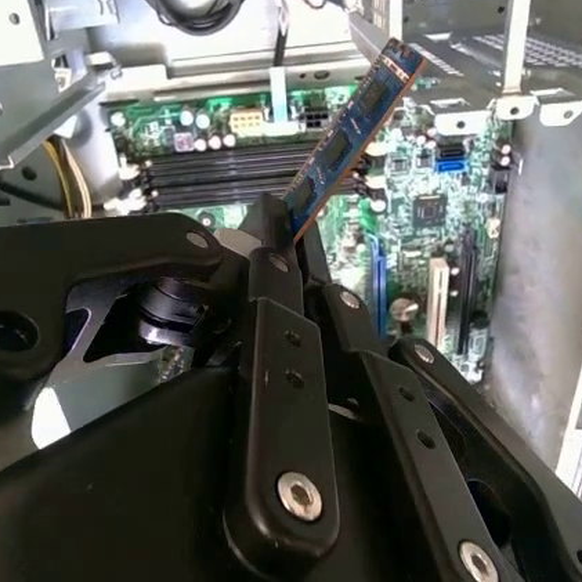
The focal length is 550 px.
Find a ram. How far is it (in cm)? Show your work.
Pixel: (350, 141)
Edge pixels: (292, 221), (410, 47)
Size in the image = sqrt((410 - 292)^2 + (221 - 47)^2) = 210 px
True size ≈ 5.1 cm
Distance = focal length * true size / size in the image = 550 * 5.1 / 210 = 13.4 cm
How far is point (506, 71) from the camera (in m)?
0.184
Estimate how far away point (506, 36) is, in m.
0.181
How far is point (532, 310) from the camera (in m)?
0.333
